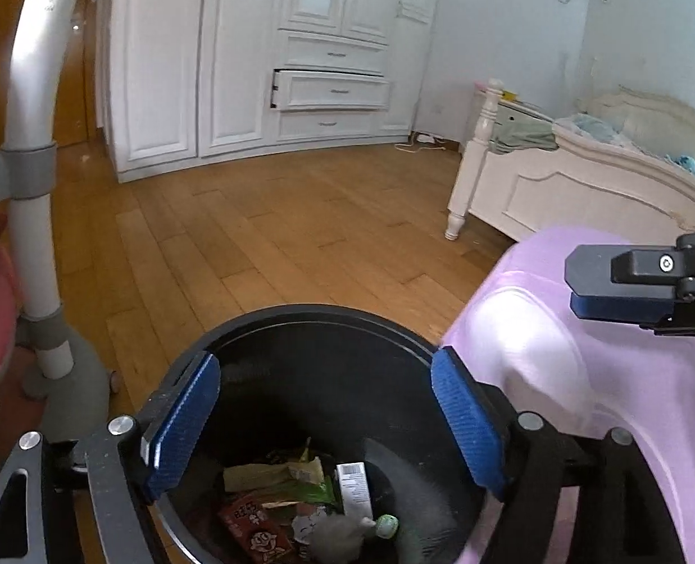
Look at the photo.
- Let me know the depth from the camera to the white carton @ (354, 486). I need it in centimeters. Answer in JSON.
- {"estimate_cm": 40.0}
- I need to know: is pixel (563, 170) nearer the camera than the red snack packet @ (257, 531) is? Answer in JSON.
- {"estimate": false}
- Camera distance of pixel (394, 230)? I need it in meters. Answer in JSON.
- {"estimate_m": 1.406}
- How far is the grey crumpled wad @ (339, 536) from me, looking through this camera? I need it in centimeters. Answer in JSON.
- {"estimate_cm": 31.6}
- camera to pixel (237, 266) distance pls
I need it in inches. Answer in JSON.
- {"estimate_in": 41.4}
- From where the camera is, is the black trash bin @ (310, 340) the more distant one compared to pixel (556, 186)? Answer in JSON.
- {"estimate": false}
